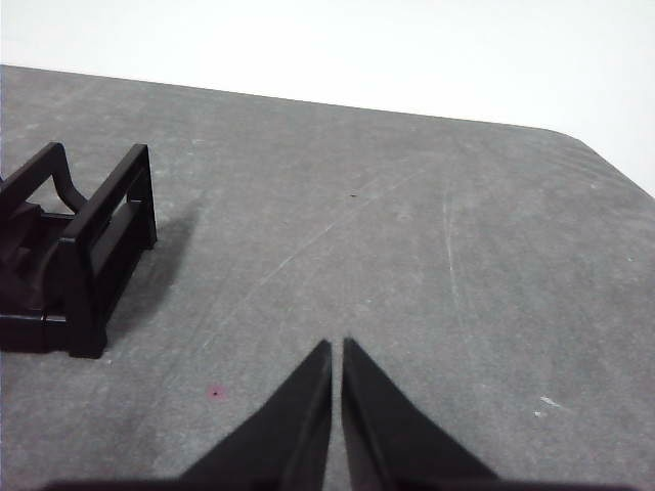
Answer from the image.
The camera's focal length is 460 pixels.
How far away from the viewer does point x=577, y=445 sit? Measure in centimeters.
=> Approximately 25.6 centimeters.
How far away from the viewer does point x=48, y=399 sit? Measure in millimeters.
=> Approximately 233 millimeters.
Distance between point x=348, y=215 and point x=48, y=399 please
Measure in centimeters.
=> Approximately 27.5 centimeters.
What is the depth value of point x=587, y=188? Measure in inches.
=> Approximately 22.5 inches.
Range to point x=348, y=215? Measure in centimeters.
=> Approximately 43.2 centimeters.
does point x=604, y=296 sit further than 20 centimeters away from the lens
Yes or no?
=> Yes.
